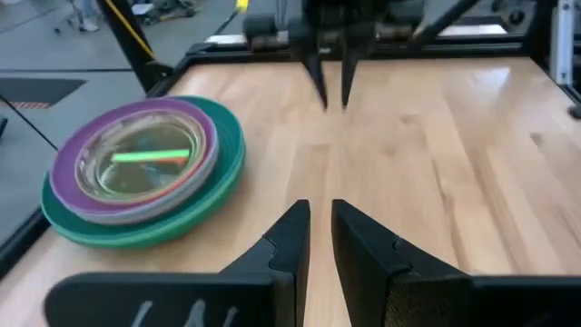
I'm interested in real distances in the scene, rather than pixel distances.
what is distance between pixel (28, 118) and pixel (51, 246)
106.9 inches
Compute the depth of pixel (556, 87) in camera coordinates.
19.9 inches
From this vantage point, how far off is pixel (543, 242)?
11.9 inches
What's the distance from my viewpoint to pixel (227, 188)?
13.6 inches
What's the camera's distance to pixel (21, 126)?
89.5 inches
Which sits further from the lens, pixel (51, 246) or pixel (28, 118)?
pixel (28, 118)
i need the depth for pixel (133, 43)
55.4 inches
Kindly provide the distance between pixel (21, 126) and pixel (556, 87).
123.3 inches
